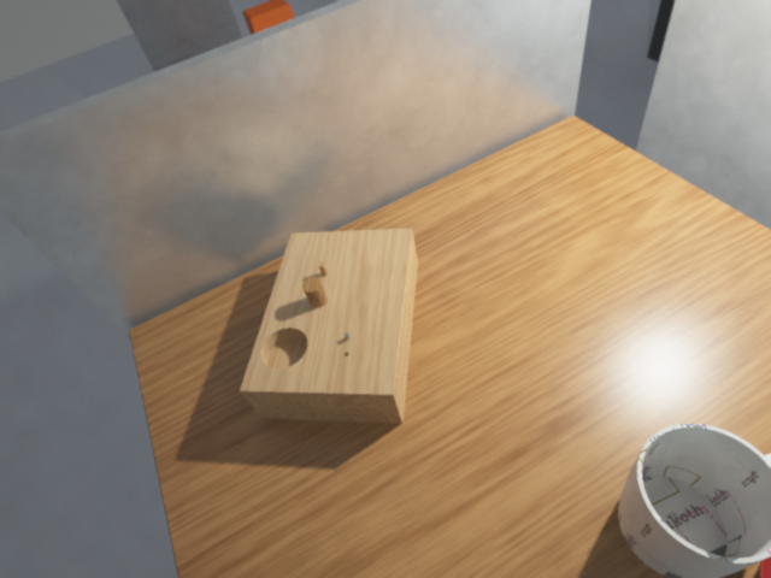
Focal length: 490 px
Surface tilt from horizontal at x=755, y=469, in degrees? 90°
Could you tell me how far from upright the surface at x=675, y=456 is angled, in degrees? 3°
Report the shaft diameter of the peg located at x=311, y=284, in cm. 2.1 centimeters
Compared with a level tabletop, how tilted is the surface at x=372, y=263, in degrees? 0°
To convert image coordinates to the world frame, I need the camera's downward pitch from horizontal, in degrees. 49°
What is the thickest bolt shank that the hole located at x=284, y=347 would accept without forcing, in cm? 5.0 centimeters
